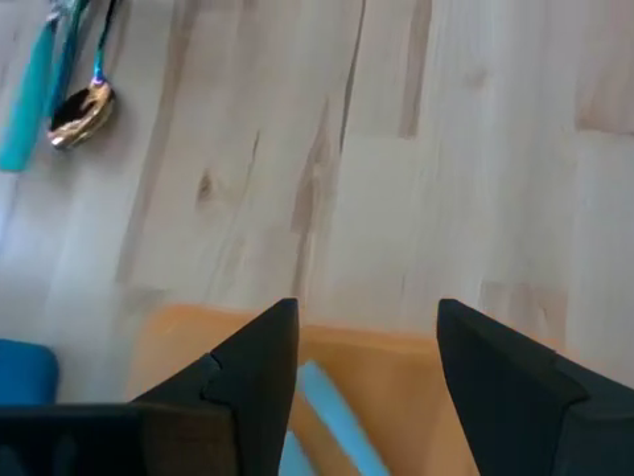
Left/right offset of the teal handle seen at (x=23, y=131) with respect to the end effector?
left: 9.1 inches
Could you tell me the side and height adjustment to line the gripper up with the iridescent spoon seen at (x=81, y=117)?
left: 6.9 inches, up: 1.5 inches
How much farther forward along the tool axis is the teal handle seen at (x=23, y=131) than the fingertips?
8.5 inches
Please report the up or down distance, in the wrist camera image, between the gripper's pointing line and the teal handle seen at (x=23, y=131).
up: 1.0 inches
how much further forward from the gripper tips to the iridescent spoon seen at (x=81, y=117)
7.7 inches
